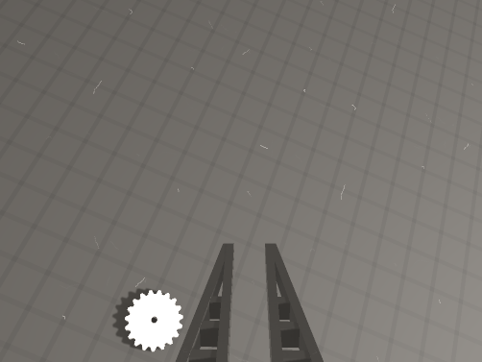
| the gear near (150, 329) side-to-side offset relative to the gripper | 80 mm to the left |
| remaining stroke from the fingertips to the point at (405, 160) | 366 mm |
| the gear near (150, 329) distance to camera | 402 mm |
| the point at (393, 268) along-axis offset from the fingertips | 279 mm |
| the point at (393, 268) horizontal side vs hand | right |
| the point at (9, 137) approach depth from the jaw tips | 296 mm |
